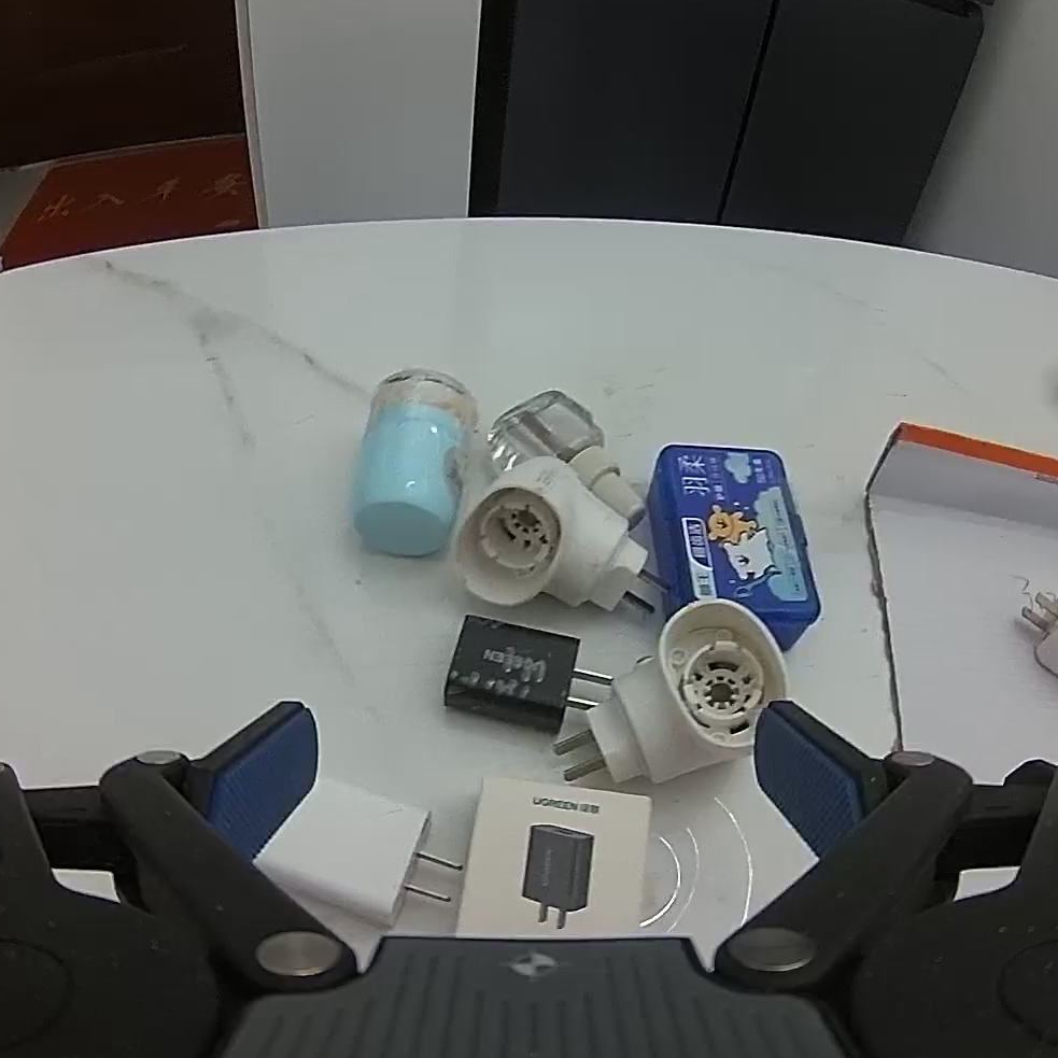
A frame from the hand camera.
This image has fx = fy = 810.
Starting at the white charger at (x=355, y=851) in the picture, would you move down or up to reach the light blue jar?
up

From the white UGREEN box at (x=560, y=855), in which camera directions and by how much does the white charger at (x=355, y=851) lie? Left/right, up/down, forward/back please. (Unit: inches) Use signs: + is right and down and forward.
(-2.5, 0.0, -0.2)

From the camera's view, to reach the blue tin at (x=731, y=542), which way must the white UGREEN box at (x=560, y=855) travel horizontally?
right

Is the light blue jar wider than 4.2 inches in width? Yes or no?
No

relative to the blue tin at (x=731, y=542), is the light blue jar left or right in the picture?
left

On screen, relative to the white UGREEN box at (x=560, y=855), is the blue tin at (x=731, y=542) up or down?
up

Starting at the black charger at (x=510, y=677) in the picture, would you move down or up to reach the white UGREEN box at (x=560, y=855)?
down

